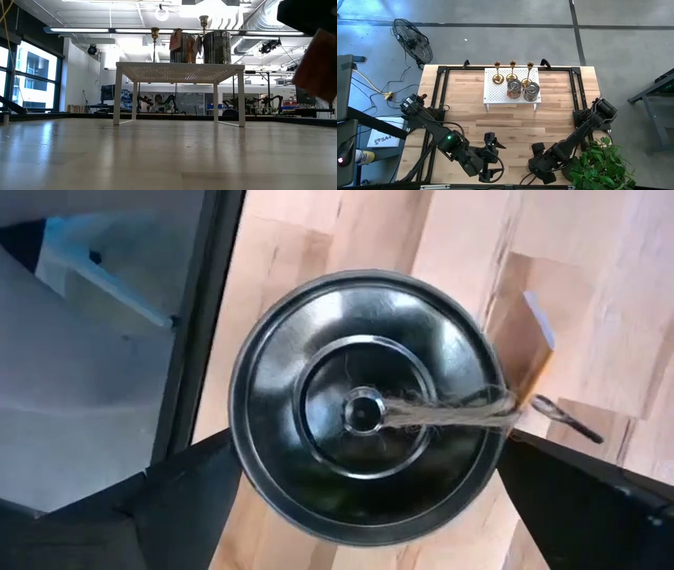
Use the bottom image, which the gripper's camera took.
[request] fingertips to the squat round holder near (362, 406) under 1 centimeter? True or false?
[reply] False
